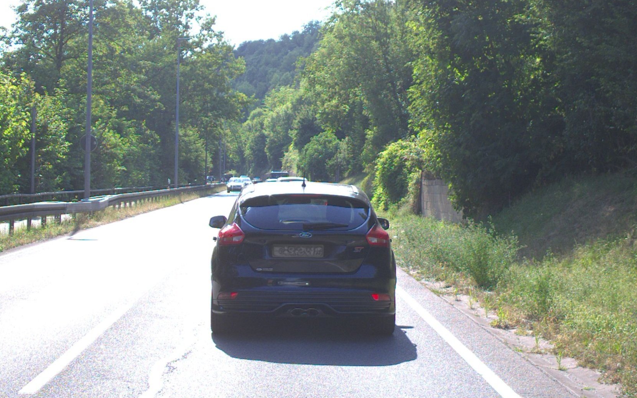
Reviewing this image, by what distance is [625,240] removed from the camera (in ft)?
61.5

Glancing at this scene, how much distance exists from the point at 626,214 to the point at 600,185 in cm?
386

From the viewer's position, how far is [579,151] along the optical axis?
1116 inches

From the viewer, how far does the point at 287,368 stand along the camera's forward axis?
34.4ft

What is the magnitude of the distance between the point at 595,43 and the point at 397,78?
46523 mm

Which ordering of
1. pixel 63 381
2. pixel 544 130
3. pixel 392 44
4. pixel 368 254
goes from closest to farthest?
1. pixel 63 381
2. pixel 368 254
3. pixel 544 130
4. pixel 392 44

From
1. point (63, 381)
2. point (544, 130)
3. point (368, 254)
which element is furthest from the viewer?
point (544, 130)

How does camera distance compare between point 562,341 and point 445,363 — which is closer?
point 445,363

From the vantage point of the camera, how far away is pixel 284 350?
1157cm

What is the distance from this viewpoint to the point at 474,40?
1101 inches

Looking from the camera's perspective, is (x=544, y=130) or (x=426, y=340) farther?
(x=544, y=130)

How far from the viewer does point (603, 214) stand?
2220 centimetres

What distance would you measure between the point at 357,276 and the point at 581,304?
3.20 meters

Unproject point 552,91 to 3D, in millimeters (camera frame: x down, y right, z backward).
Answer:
(-2248, 4919, -27854)

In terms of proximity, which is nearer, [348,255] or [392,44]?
[348,255]

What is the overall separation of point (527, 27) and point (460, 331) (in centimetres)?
1578

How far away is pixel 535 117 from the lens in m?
28.9

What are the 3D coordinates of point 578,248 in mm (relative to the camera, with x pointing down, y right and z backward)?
(759, 4037, -20564)

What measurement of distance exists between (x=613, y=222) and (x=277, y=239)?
33.3 ft

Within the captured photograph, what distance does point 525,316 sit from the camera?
14.0 meters

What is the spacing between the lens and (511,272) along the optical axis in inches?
715

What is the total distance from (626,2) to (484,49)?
786 cm

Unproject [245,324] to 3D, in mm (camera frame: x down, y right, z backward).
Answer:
(1161, -685, -12320)
